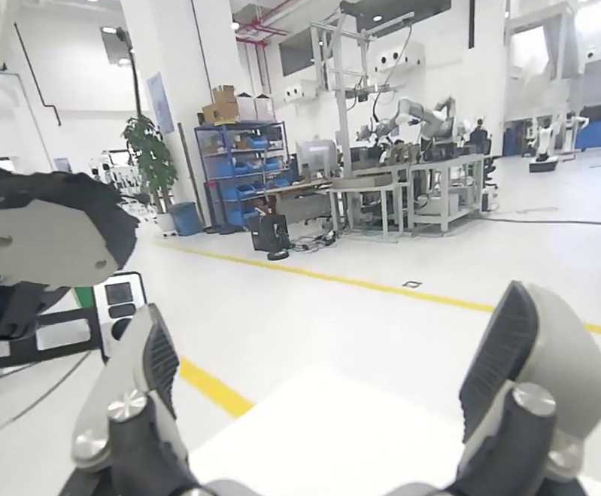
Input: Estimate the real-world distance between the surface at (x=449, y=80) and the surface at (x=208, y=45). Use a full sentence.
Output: The distance from the surface at (x=449, y=80) to the surface at (x=208, y=45) is 4.16 meters.
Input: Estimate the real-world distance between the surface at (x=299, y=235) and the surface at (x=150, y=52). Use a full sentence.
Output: The distance from the surface at (x=299, y=235) to the surface at (x=150, y=52) is 3.06 meters.
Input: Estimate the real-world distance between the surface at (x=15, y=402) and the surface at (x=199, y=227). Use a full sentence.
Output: The distance from the surface at (x=15, y=402) to the surface at (x=199, y=227) is 3.73 meters.
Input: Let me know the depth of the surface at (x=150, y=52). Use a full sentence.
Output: The distance between the camera and the surface at (x=150, y=52) comes out to 4.75 meters.
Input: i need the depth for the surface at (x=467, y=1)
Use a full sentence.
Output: The surface at (x=467, y=1) is at a depth of 5.89 meters.
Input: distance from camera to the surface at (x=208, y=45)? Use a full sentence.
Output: In camera coordinates, the surface at (x=208, y=45) has a depth of 4.90 meters.
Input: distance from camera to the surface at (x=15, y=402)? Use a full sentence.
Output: From the lens, the surface at (x=15, y=402) is about 1.78 meters away.
